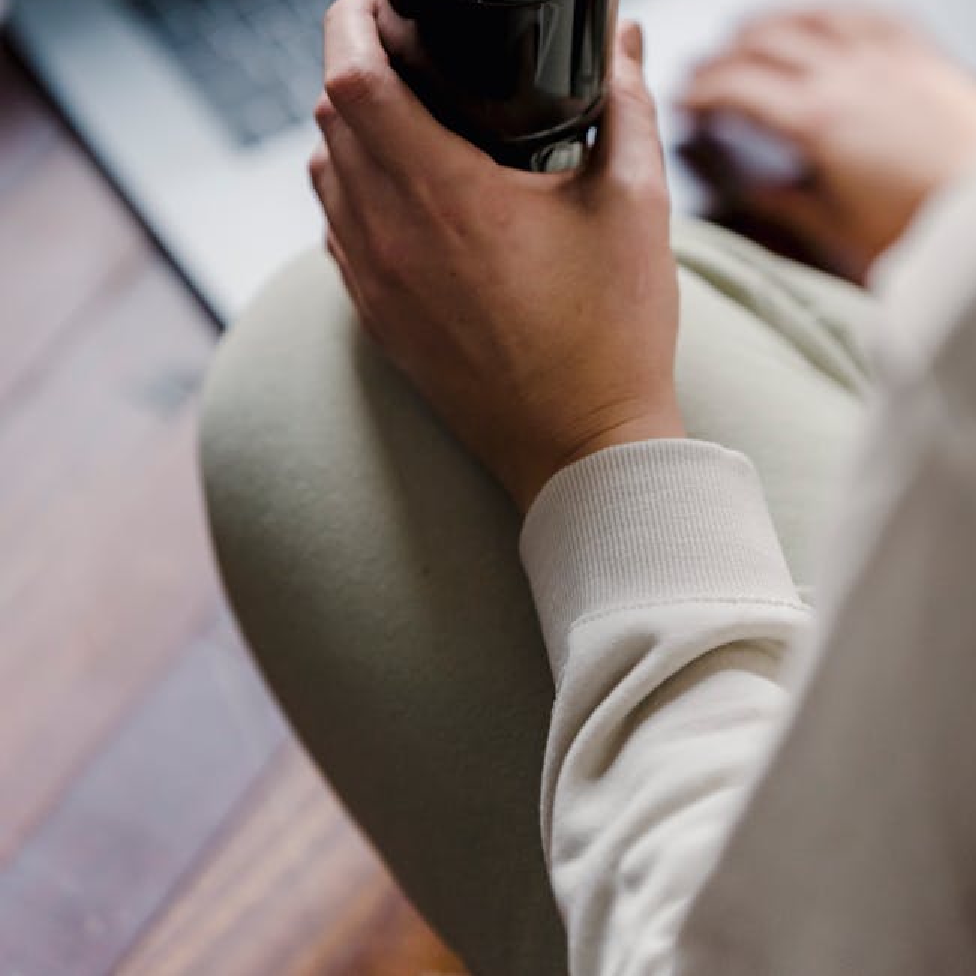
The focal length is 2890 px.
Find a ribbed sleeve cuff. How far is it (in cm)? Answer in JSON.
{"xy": [651, 535], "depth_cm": 82.6}
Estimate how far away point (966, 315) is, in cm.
55.9
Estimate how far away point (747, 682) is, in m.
0.80
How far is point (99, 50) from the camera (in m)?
1.19
